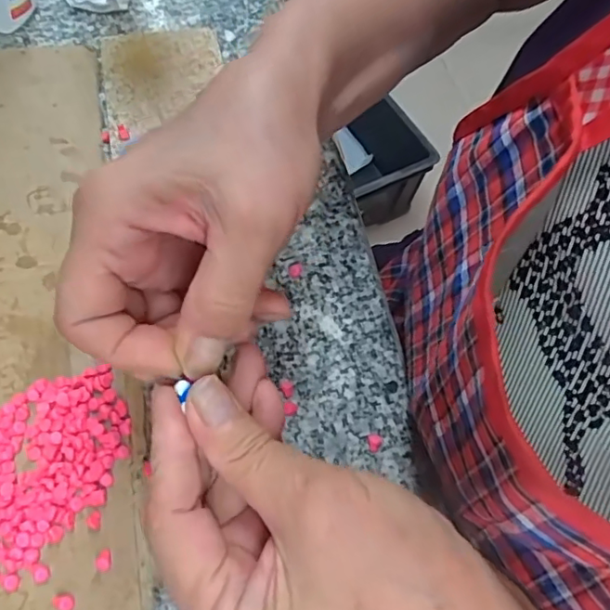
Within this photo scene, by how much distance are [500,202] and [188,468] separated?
0.490ft

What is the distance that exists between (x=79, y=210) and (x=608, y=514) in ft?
0.599

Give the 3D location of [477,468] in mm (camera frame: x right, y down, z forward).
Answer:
(51, 50, 172)

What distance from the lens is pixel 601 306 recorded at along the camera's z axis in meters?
0.189

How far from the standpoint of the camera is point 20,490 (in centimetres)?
22.2

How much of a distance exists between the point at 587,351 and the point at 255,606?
13.3 cm

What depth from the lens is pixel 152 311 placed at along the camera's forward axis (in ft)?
0.677

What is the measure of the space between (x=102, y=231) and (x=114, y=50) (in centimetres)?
21.8

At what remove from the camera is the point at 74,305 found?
0.171 m

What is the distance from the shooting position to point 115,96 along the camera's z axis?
31.3 centimetres

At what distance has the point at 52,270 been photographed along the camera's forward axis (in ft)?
0.902

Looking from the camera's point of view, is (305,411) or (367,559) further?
(305,411)

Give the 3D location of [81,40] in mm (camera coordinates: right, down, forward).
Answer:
(-152, -177, 355)

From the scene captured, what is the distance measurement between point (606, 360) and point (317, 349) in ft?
0.429

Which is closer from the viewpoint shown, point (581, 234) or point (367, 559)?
point (367, 559)

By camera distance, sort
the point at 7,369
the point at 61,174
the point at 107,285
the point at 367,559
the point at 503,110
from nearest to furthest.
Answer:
the point at 367,559
the point at 107,285
the point at 503,110
the point at 7,369
the point at 61,174

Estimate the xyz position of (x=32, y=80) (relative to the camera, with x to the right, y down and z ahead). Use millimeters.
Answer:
(-173, -141, 329)

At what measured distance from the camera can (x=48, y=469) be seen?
8.85 inches

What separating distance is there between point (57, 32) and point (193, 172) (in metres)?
0.268

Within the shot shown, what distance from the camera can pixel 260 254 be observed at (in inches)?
6.67

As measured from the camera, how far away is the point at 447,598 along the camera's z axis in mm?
153

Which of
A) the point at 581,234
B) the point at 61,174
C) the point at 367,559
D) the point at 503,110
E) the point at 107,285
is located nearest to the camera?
the point at 367,559

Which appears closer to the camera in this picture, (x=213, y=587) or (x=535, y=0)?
(x=213, y=587)
